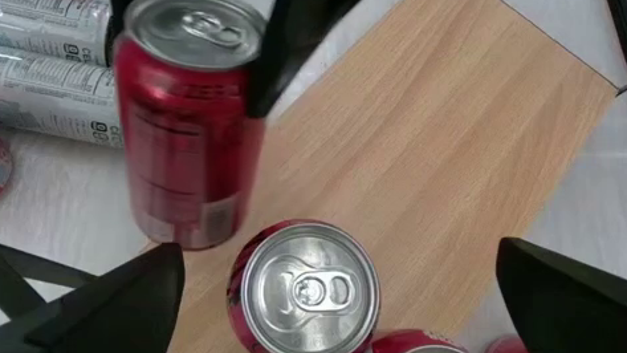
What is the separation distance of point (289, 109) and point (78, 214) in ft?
0.589

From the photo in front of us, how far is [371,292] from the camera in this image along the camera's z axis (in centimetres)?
17.0

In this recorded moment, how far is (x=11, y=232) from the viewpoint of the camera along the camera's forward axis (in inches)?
12.13

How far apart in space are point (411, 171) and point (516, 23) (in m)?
0.184

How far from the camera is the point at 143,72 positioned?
0.509 ft

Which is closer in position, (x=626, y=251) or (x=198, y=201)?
(x=198, y=201)

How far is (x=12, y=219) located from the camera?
311 mm

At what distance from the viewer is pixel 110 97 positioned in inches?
11.69

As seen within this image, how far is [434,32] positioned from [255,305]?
0.989 feet

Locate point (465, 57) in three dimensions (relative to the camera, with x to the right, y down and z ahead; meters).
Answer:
(0.129, -0.100, 0.373)

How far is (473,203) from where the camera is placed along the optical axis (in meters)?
0.328

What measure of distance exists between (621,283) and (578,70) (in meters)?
0.367

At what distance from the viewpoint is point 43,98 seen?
0.293m

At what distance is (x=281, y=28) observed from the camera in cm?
14.5

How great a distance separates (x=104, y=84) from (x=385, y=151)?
208 mm

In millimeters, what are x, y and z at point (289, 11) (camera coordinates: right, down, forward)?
(-8, -53, 140)

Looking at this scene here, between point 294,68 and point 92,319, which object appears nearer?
point 92,319

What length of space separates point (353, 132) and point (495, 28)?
17.1 centimetres

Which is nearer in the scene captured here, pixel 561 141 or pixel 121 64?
pixel 121 64

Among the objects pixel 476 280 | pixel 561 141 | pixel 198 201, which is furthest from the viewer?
pixel 561 141

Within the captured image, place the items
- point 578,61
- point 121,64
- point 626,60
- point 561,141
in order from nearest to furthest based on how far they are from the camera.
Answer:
point 121,64 < point 561,141 < point 578,61 < point 626,60

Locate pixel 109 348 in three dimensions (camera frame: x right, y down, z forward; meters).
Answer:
(-0.033, 0.028, 0.067)

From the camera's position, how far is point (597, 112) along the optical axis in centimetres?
37.6
